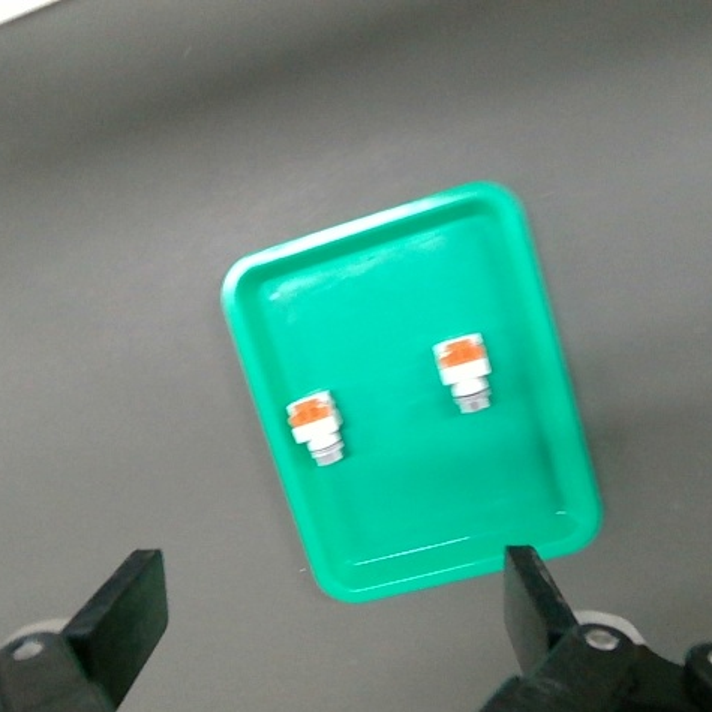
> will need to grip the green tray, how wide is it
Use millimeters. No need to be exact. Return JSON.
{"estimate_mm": 266}
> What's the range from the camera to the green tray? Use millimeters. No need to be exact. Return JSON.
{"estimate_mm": 525}
